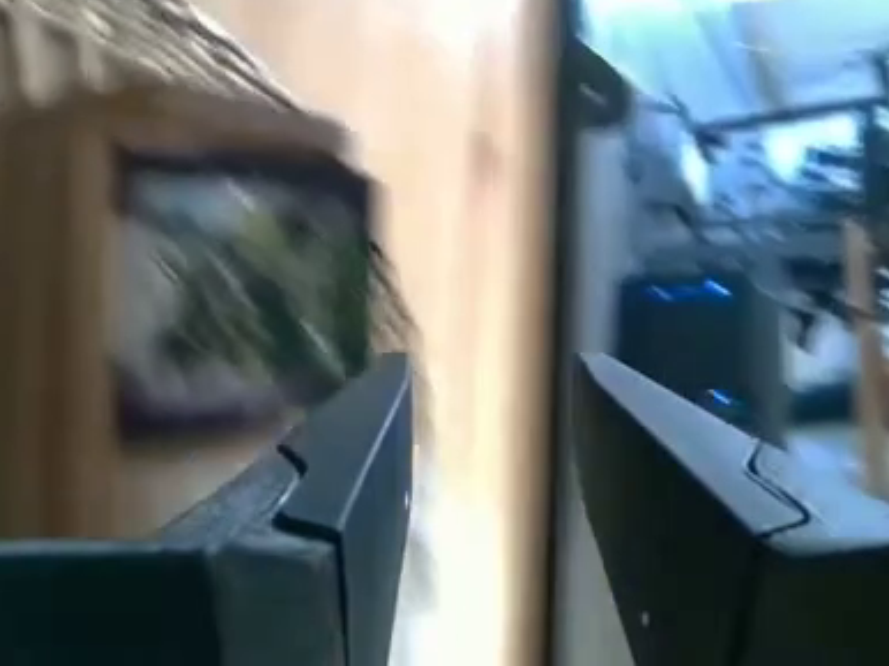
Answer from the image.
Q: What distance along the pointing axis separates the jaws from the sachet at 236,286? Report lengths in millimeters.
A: ~72mm.
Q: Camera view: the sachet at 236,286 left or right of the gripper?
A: Left.
